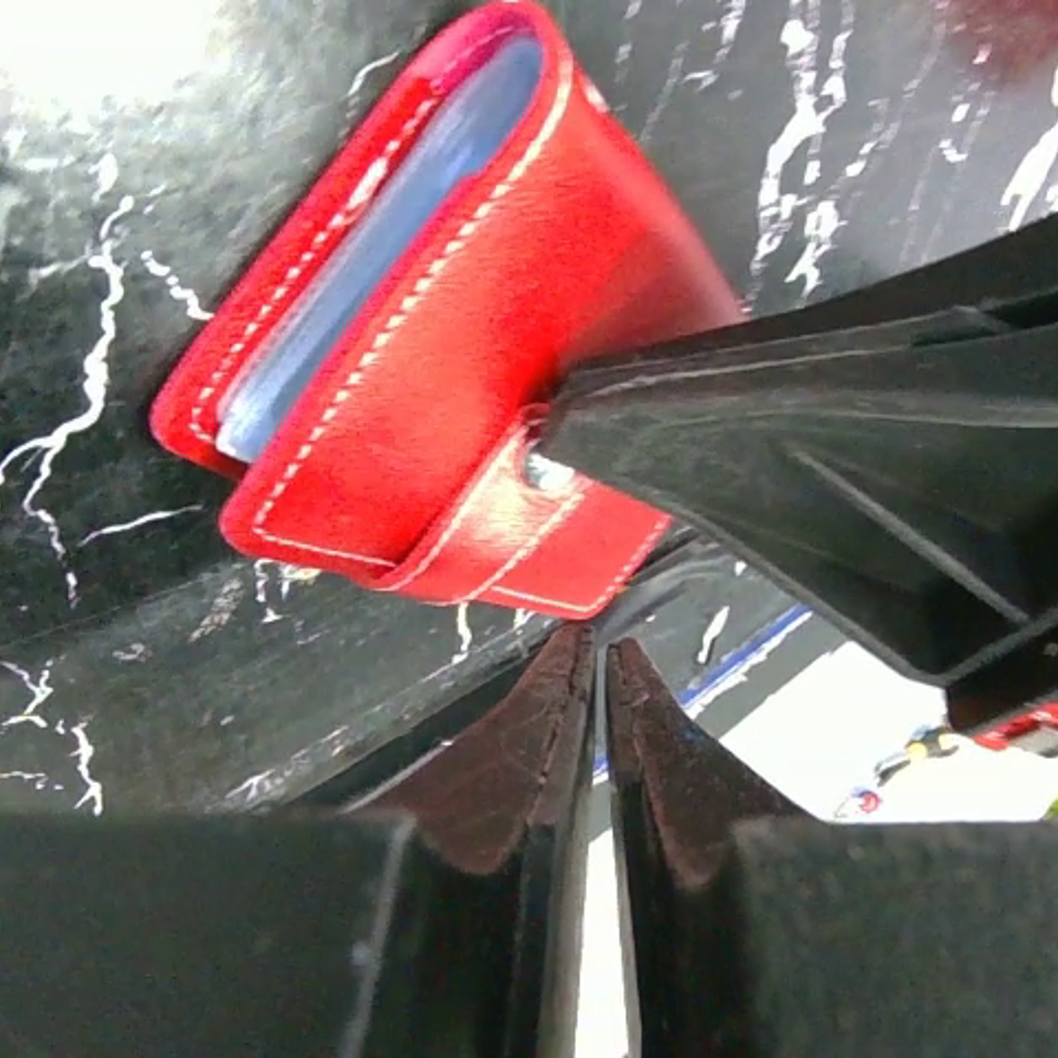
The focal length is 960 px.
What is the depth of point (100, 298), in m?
0.109
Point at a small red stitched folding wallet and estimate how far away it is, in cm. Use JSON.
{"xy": [488, 254], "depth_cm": 12.8}
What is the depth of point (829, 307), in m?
0.143
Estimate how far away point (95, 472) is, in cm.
12.1
